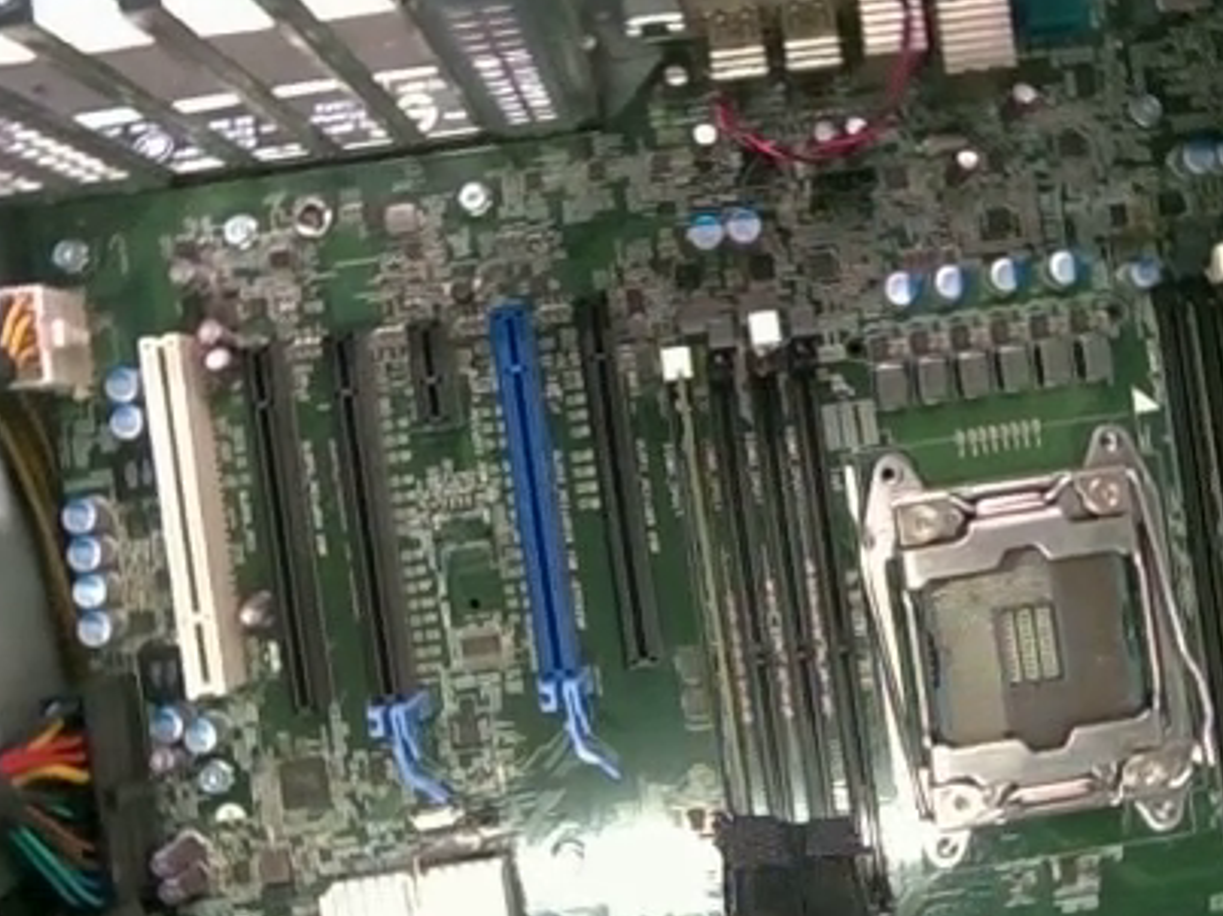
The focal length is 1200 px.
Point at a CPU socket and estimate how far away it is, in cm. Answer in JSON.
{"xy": [1041, 677], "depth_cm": 30.0}
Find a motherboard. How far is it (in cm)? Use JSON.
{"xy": [567, 503], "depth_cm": 30.0}
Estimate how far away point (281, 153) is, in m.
0.288
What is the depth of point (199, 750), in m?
0.287
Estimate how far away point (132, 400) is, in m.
0.290
